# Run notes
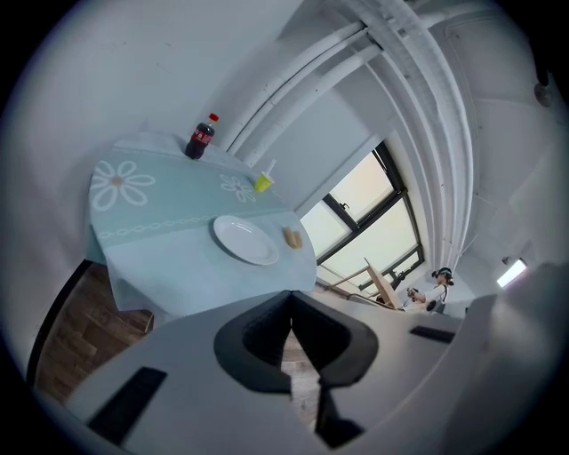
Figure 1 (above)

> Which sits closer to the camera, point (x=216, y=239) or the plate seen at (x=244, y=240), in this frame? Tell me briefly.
Looks like point (x=216, y=239).
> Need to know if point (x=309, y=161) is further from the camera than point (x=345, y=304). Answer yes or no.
Yes
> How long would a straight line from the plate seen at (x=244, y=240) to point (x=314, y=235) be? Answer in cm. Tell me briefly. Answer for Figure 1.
Looks like 155 centimetres.
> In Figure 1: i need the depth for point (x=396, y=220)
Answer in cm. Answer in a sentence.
The depth is 174 centimetres.
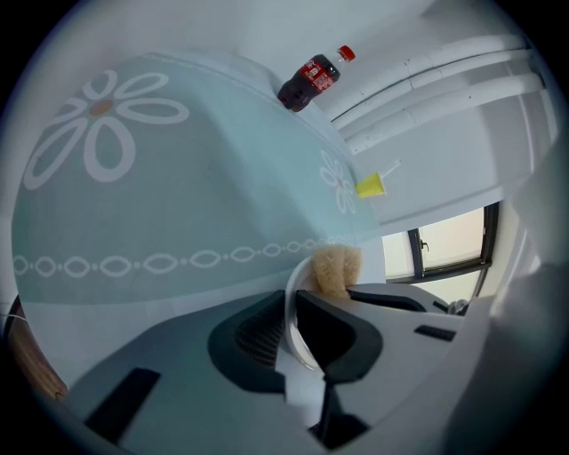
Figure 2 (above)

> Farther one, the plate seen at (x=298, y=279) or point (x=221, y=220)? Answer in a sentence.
I'd go with the plate seen at (x=298, y=279).
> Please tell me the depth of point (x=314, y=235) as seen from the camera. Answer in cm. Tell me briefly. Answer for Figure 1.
Around 178 centimetres.
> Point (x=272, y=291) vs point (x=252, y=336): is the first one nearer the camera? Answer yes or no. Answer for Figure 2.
No
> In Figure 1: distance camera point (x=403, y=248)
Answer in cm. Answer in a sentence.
It's 218 centimetres away.
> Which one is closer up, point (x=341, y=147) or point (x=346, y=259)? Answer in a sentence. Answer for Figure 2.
Pretty sure it's point (x=346, y=259).
